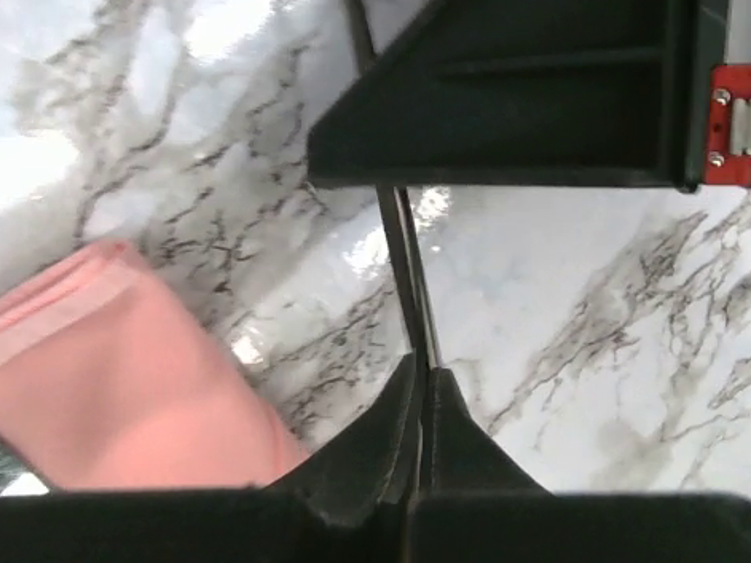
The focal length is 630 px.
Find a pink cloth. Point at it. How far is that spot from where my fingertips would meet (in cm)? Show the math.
Where the fingertips would meet: at (431, 381), depth ~ 14.9 cm
Pink cloth: at (88, 367), depth ~ 17.4 cm
Ahead = object depth - fingertip depth = 17.4 - 14.9 = 2.5 cm
Right of the fingertips ~ -9.7 cm
Down from the fingertips ~ -0.1 cm
Straight-line distance = sqrt(ahead**2 + right**2 + down**2) = sqrt(2.5**2 + (-9.7)**2 + (-0.1)**2) = 10.0 cm
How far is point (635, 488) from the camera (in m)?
0.306
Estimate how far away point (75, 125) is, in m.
0.169
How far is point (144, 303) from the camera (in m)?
0.172
